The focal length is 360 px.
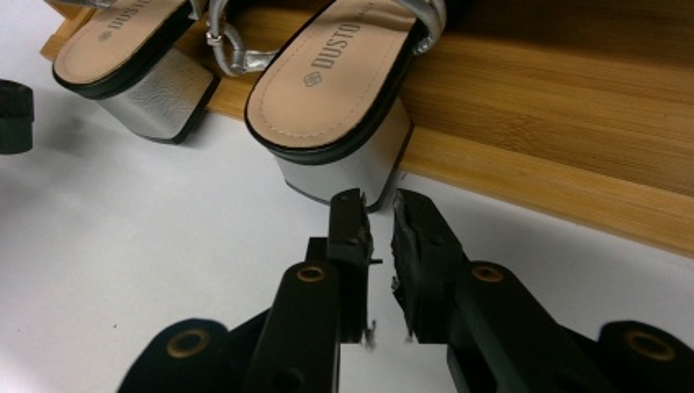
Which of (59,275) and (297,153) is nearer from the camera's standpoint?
(297,153)

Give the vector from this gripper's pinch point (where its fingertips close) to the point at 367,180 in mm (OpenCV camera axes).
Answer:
(0, -13, 41)

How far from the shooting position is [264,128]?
13.2 centimetres

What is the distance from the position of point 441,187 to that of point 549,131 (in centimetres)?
5.3

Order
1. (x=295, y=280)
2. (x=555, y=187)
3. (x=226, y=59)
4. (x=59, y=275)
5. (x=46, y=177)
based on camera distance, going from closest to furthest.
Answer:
1. (x=295, y=280)
2. (x=555, y=187)
3. (x=226, y=59)
4. (x=59, y=275)
5. (x=46, y=177)

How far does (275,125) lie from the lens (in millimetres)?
131

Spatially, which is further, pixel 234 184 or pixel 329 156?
pixel 234 184

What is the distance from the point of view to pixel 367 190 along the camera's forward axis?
0.159m

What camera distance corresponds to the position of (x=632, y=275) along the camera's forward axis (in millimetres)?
137

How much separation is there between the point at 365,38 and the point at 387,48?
11 millimetres

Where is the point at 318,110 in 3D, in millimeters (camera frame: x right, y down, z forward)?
(-10, -31, 130)

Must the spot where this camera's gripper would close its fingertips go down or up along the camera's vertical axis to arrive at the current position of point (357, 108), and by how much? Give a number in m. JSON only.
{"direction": "up", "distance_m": 0.038}

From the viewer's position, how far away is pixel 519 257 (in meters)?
0.150

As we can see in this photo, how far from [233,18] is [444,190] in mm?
188

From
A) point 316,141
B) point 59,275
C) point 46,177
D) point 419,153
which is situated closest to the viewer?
point 316,141

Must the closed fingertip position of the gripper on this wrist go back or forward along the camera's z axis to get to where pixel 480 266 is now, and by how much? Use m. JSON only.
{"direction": "back", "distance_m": 0.039}

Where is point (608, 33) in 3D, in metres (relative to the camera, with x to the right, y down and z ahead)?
(0.124, -0.077, 0.167)

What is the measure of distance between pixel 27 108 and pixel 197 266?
14.8 centimetres

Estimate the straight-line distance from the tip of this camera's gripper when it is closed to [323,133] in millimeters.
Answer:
36

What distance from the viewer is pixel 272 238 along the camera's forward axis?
0.603 ft

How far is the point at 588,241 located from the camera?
14.5 cm

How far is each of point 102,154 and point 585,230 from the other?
0.282 m

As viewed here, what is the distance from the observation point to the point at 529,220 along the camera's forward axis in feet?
0.504

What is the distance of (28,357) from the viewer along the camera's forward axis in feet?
0.657

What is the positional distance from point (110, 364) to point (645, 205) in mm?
258

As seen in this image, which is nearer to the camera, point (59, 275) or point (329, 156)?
point (329, 156)

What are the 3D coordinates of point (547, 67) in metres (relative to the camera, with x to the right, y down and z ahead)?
(0.096, -0.061, 0.169)
